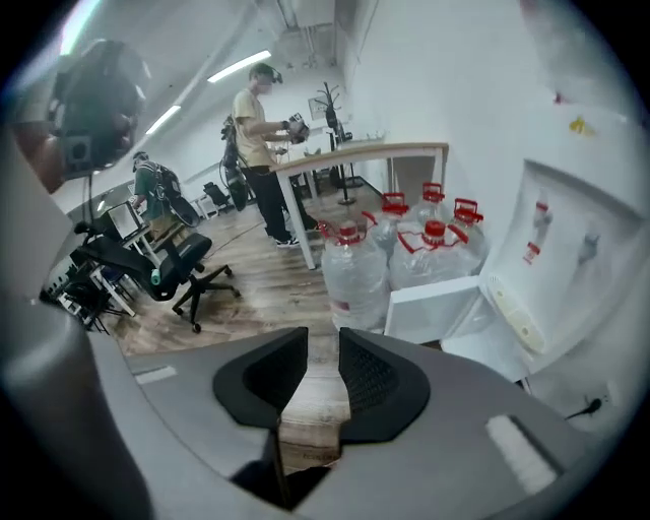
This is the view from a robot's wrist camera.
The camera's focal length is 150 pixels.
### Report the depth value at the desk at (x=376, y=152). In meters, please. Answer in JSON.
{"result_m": 0.698}

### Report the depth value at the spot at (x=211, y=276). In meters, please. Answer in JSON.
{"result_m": 1.173}

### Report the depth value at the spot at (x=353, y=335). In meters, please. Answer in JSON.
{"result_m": 0.093}

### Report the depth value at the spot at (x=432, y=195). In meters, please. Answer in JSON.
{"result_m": 0.662}

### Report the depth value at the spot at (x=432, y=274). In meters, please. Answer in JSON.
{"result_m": 0.418}

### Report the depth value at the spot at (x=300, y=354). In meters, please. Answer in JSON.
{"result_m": 0.092}

